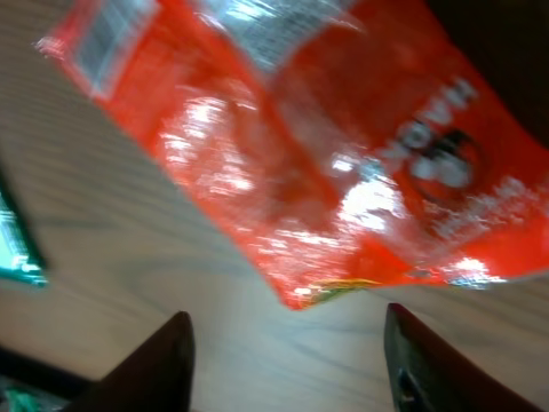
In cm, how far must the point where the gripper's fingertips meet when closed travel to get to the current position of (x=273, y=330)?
11.9

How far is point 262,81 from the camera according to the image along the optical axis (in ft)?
0.314

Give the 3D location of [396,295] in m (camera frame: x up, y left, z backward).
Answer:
(-0.041, -0.056, -0.170)

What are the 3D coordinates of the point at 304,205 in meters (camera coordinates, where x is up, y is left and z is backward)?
(0.000, -0.009, -0.110)

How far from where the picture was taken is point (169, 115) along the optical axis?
11.0cm

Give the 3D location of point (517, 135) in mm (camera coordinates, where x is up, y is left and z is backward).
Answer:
(17, -60, -90)

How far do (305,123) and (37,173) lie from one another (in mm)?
158

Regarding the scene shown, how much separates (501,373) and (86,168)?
8.84 inches

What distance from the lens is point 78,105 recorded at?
158mm

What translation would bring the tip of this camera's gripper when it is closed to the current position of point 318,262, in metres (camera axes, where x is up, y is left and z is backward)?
(0.016, -0.013, -0.025)

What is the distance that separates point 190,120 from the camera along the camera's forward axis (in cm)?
10.9

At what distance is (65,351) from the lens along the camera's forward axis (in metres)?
0.302

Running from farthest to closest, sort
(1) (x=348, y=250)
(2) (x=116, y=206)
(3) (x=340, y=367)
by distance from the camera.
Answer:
(3) (x=340, y=367) > (2) (x=116, y=206) > (1) (x=348, y=250)

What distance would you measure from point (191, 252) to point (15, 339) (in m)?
0.234

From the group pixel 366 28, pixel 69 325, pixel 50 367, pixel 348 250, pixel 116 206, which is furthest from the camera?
pixel 50 367

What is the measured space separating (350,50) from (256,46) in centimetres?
2.3

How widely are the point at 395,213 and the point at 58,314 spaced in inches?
10.36

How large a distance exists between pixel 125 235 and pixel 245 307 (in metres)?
0.075

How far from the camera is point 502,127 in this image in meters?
0.090

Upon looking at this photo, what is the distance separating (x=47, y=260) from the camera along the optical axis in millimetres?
232

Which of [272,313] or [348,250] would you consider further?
[272,313]

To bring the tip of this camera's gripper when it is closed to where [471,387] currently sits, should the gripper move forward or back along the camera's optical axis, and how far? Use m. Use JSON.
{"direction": "back", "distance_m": 0.038}

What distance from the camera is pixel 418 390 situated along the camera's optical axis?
73 millimetres

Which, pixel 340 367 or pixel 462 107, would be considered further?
pixel 340 367

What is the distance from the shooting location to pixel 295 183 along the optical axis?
0.108 m

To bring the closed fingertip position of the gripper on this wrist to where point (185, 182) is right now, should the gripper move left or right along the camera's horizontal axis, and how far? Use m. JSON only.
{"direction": "left", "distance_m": 0.030}

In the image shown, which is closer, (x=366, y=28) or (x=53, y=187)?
(x=366, y=28)
